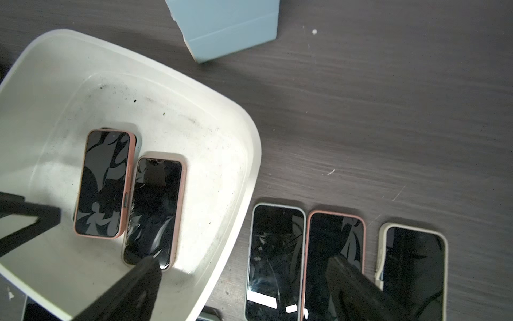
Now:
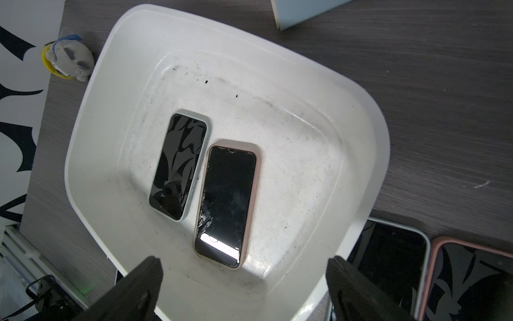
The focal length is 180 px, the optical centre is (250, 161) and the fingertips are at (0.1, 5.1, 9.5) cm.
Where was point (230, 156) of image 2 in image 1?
[158, 166]
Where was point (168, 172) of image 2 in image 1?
[97, 187]
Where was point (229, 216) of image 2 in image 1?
[158, 222]
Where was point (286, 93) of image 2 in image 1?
[203, 112]
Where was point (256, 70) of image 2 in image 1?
[177, 93]
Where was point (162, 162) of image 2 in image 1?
[86, 178]
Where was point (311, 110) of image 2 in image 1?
[223, 126]
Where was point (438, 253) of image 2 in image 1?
[310, 221]
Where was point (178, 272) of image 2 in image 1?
[104, 286]
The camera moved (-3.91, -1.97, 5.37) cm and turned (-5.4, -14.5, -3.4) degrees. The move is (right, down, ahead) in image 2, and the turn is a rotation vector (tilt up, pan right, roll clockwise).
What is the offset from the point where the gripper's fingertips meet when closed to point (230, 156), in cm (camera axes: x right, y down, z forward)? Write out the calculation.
In image 1: (158, 166)
Lens distortion: small
With the camera's turn undone = (158, 166) rotated by (5.4, 14.5, 3.4) degrees = (210, 146)
Disparity in x = 210 - 230 = -20 px
Pixels from centre = 210 - 250 = -40 px
Depth = (focal length × move right - pixels from centre × move ahead) / disparity = (180 × (-3.91) - (-40) × 5.37) / (-20) = (-703.8 - (-214.8)) / (-20) = -489 / (-20) = 24.4 cm
Right of the camera = (x - centre x) × depth / focal length = (230 - 250) × 24.4 / 180 = -2.7 cm
Down from the camera = (y - centre y) × depth / focal length = (156 - 161) × 24.4 / 180 = -0.7 cm
From the fingertips = (right, down, depth) - fingertips = (-2.7, -0.7, 24.4) - (0.1, 5.1, 9.5) = (-2.8, -5.8, 14.9) cm
Between the fingers? no
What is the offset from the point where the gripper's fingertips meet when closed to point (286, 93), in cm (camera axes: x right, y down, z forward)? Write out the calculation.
In image 1: (203, 112)
Lens distortion: small
With the camera's turn undone = (203, 112) rotated by (5.4, 14.5, 3.4) degrees = (252, 94)
Disparity in x = 252 - 286 = -34 px
Pixels from centre = 252 - 250 = 2 px
Depth = (focal length × move right - pixels from centre × move ahead) / disparity = (180 × (-3.91) - 2 × 5.37) / (-34) = (-703.8 - 10.74) / (-34) = -714.54 / (-34) = 21.0 cm
Right of the camera ≈ 4.2 cm
Down from the camera ≈ -7.3 cm
From the fingertips = (right, down, depth) - fingertips = (4.2, -7.3, 21.0) - (0.1, 5.1, 9.5) = (4.1, -12.4, 11.5) cm
Between the fingers? no
